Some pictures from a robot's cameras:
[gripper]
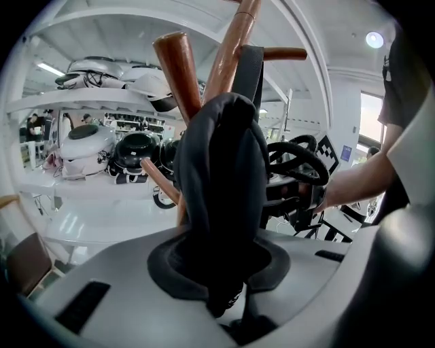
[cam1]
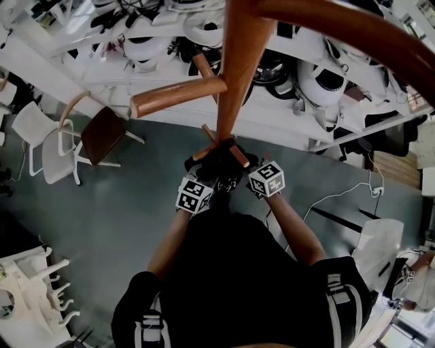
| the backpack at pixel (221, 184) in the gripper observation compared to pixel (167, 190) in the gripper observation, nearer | the backpack at pixel (221, 184) in the gripper observation |
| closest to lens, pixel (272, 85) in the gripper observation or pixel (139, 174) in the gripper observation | pixel (139, 174) in the gripper observation |
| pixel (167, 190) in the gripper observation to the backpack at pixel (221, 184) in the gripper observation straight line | 0.11 m |
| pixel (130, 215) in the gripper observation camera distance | 0.35 m |
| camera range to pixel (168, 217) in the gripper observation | 0.42 m |
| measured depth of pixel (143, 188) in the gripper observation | 0.47 m |
